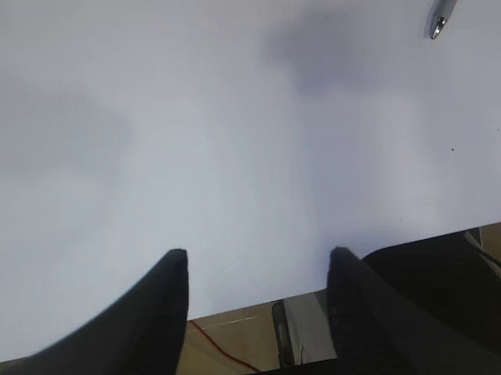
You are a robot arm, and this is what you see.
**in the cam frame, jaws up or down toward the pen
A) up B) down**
A

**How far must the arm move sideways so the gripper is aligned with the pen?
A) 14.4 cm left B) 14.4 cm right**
B

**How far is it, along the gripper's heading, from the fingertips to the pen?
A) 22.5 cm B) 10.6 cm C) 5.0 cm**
A

